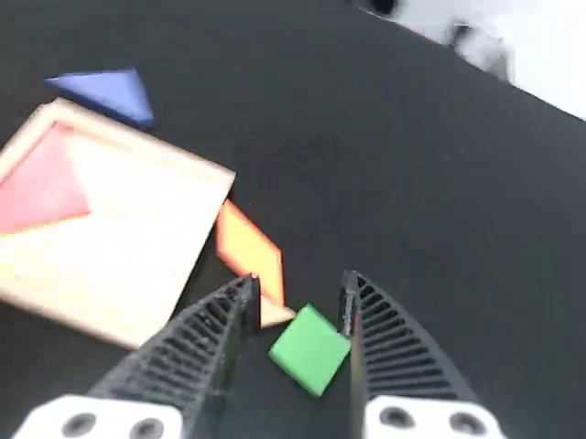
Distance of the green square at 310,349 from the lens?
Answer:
234 millimetres
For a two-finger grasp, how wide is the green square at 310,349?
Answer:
37 millimetres
